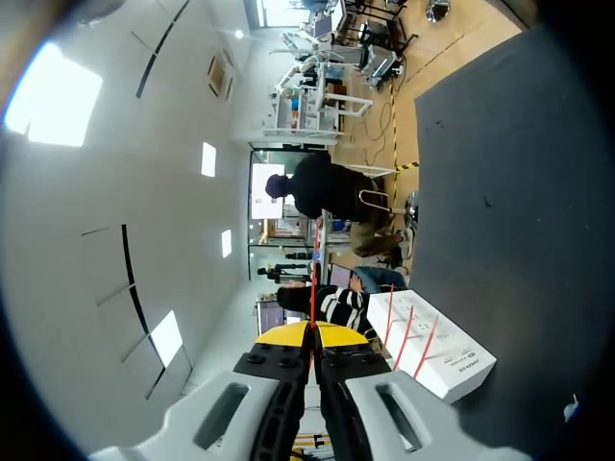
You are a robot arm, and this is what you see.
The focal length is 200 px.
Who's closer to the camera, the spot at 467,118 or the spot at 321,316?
The spot at 467,118 is closer.

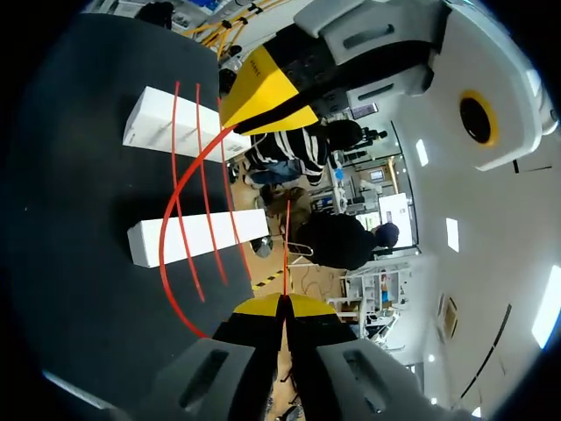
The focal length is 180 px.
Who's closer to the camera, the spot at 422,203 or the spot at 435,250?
The spot at 435,250 is closer.

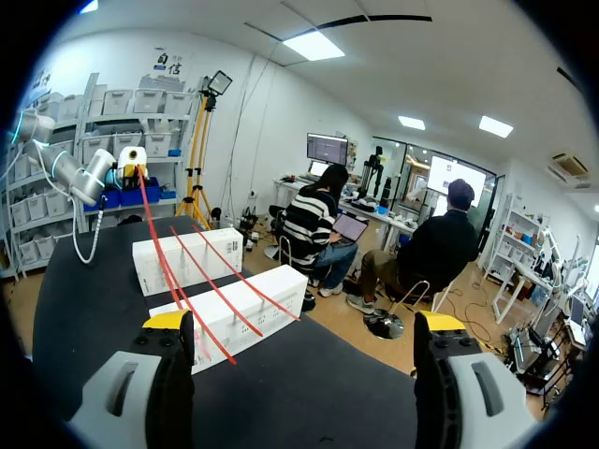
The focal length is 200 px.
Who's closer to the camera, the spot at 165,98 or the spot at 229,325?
The spot at 229,325 is closer.

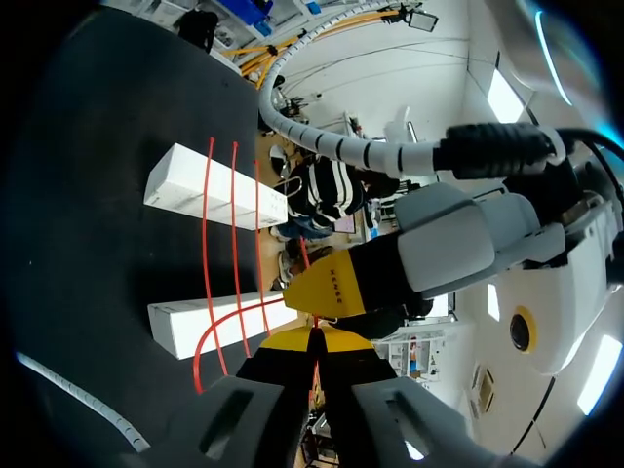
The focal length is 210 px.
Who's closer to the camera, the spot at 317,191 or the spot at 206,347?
The spot at 206,347 is closer.

